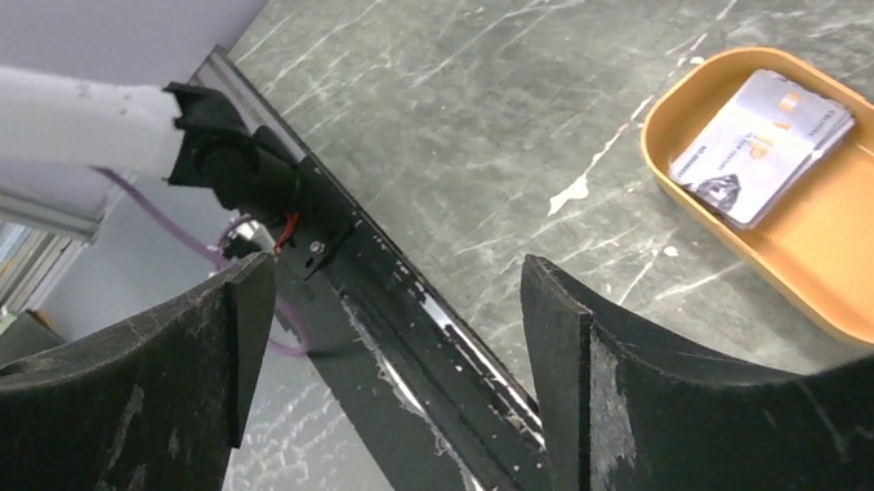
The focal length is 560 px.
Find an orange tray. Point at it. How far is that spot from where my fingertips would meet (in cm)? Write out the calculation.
Where the fingertips would meet: pixel (396, 271), depth ≈ 14.9 cm
Orange tray: pixel (851, 248), depth ≈ 31.2 cm
Ahead = object depth - fingertip depth = 31.2 - 14.9 = 16.3 cm
Right of the fingertips ≈ 25.0 cm
Down from the fingertips ≈ 0.8 cm
Straight-line distance = √(ahead² + right² + down²) = √(16.3² + 25.0² + 0.8²) = 29.9 cm
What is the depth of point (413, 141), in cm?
51.4
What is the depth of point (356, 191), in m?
0.530
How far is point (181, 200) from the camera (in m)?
0.676
